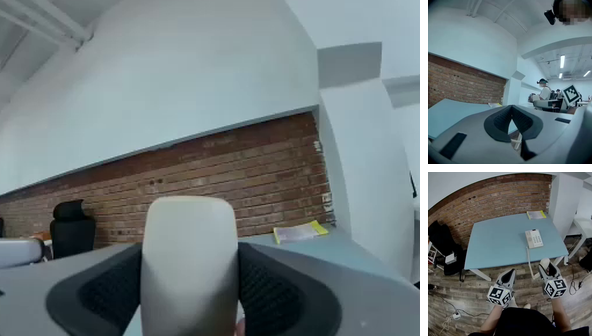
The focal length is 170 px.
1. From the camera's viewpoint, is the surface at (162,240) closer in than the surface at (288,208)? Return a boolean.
True
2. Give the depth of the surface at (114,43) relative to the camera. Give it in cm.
123.4 centimetres.
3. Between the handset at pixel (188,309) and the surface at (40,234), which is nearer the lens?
The handset at pixel (188,309).
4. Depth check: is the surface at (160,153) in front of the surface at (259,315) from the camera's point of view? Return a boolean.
False
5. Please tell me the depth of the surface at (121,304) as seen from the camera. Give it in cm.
6.3 centimetres.
